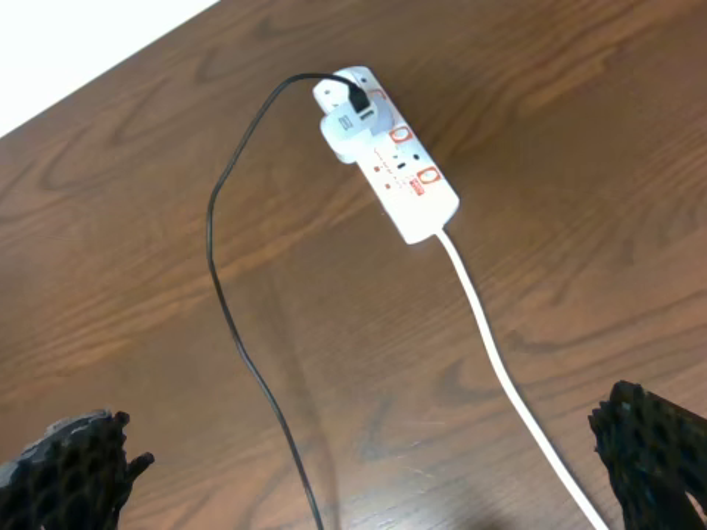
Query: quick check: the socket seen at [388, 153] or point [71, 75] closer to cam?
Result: the socket seen at [388, 153]
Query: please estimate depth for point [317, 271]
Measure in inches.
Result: ~19.5 inches
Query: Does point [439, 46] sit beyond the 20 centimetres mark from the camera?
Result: yes
